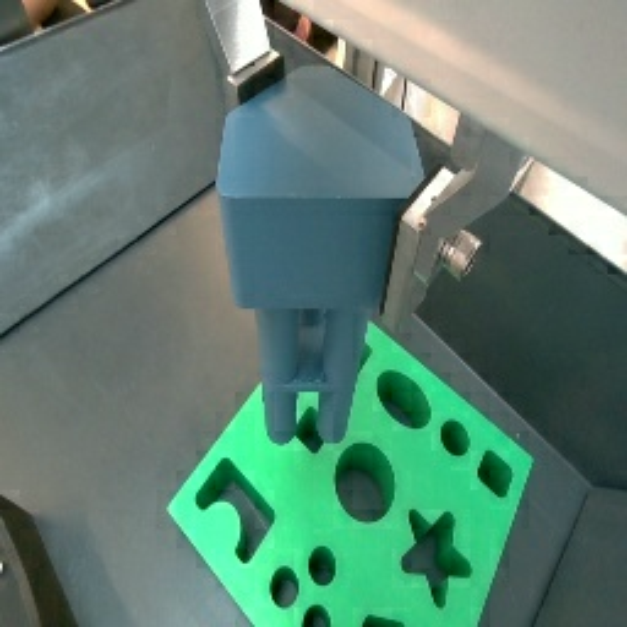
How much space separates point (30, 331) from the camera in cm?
44.8

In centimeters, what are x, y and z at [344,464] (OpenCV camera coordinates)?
(3.6, 10.8, 36.5)

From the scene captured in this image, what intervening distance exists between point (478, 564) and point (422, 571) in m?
0.058

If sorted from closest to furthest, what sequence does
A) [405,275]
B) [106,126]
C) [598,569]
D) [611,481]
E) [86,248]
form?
1. [405,275]
2. [598,569]
3. [611,481]
4. [106,126]
5. [86,248]

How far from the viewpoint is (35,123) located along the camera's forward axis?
39.5 cm

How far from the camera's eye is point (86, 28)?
15.70 inches

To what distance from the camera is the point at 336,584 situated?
0.974ft

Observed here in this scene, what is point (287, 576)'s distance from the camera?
1.035 ft

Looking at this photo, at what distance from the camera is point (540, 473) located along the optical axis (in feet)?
1.288

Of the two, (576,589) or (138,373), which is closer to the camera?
(576,589)

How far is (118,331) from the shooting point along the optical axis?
45.3cm

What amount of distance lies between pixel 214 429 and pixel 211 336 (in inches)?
3.53

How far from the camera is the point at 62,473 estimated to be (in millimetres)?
376

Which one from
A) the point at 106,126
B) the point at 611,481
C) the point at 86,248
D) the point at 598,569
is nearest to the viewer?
the point at 598,569

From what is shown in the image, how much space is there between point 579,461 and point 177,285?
477 millimetres

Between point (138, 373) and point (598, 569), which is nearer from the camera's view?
point (598, 569)

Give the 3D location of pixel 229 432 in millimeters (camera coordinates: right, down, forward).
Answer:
(-71, 82, 349)

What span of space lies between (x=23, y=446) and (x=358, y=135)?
425 millimetres

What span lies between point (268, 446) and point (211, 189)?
34.4 cm

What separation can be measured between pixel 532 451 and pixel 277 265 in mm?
386

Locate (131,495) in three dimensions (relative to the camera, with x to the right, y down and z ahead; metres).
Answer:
(-0.170, 0.133, 0.368)

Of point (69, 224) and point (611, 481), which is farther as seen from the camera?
point (69, 224)

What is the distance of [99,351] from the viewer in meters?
0.440
